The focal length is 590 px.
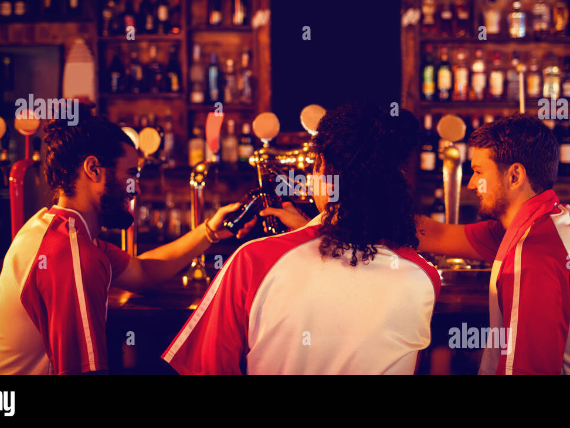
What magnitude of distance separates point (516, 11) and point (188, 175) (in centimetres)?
253

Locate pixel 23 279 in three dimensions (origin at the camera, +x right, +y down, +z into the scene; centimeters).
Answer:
(-58, 15, 133)

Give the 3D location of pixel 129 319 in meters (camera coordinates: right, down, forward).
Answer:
(-0.44, 0.30, 1.68)

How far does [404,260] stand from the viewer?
3.87 ft

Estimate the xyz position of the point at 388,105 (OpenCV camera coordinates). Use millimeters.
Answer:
(716, -750, 4022)

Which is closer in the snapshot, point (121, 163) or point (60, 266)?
point (60, 266)

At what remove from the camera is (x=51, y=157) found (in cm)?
158

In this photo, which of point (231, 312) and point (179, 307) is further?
point (179, 307)

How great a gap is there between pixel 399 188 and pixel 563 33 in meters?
3.38

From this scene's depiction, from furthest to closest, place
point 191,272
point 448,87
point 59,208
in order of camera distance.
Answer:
point 448,87 > point 191,272 > point 59,208

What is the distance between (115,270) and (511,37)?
3.26 m

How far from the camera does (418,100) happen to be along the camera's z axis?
155 inches

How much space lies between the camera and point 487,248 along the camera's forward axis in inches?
69.1

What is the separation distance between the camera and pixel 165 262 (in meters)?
1.77

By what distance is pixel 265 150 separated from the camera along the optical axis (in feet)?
6.68

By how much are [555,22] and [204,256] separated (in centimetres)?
311

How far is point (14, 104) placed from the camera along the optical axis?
495cm

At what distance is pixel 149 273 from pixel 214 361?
66 cm

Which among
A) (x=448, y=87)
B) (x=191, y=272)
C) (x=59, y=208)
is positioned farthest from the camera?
(x=448, y=87)

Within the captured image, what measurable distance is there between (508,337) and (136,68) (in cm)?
357

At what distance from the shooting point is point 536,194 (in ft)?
4.93

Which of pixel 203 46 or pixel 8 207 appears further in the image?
pixel 203 46

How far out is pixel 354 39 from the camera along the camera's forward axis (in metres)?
3.97
